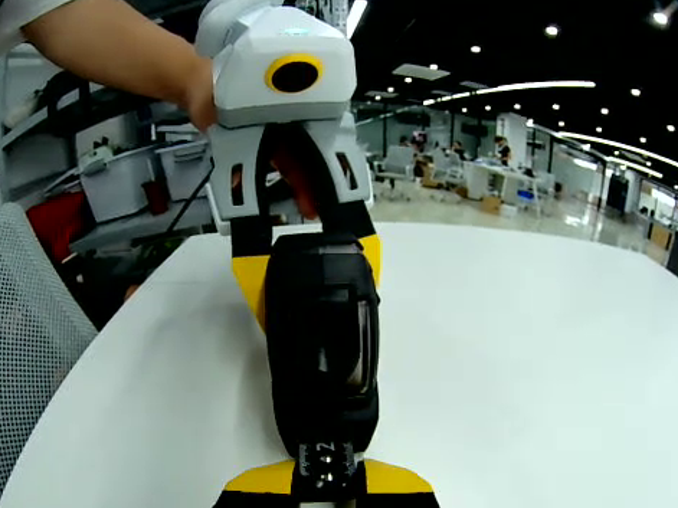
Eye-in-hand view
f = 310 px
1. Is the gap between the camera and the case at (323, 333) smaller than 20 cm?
yes
